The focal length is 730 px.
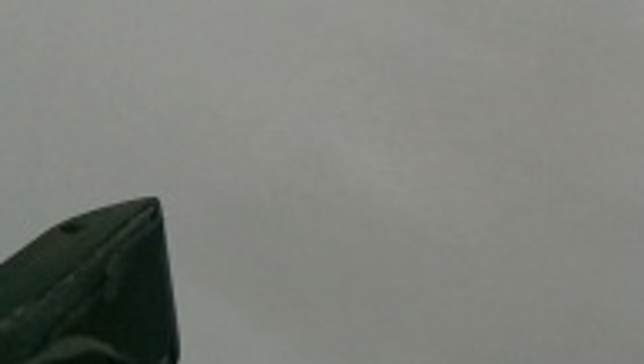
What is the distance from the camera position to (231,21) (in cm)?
22.6

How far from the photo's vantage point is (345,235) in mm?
187

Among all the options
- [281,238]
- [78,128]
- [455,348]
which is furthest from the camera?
[78,128]

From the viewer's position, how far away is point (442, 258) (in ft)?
0.588

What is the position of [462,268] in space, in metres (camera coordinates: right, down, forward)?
(0.035, 0.022, 0.177)

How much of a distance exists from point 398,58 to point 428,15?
0.059 feet

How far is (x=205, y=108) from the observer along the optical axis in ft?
0.698

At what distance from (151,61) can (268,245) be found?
71 mm

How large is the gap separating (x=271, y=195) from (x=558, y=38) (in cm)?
9.4

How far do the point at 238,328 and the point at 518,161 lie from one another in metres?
0.083

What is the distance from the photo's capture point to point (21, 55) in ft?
0.765

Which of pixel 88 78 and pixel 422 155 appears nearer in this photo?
pixel 422 155

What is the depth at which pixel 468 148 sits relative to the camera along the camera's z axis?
0.630 feet

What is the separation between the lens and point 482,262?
0.177 meters

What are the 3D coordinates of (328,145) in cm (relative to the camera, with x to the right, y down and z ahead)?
(0.3, -1.0, 20.0)

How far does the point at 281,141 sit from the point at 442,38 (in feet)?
0.183

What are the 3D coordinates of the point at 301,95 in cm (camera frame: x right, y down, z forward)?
(-0.5, -2.4, 20.9)

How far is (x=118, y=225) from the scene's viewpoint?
8.5 cm

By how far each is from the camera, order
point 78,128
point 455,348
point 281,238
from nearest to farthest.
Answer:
point 455,348
point 281,238
point 78,128

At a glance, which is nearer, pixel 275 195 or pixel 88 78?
pixel 275 195

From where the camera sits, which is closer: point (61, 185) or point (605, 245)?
point (605, 245)

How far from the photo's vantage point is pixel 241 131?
20.7 cm

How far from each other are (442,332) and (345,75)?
0.080 m
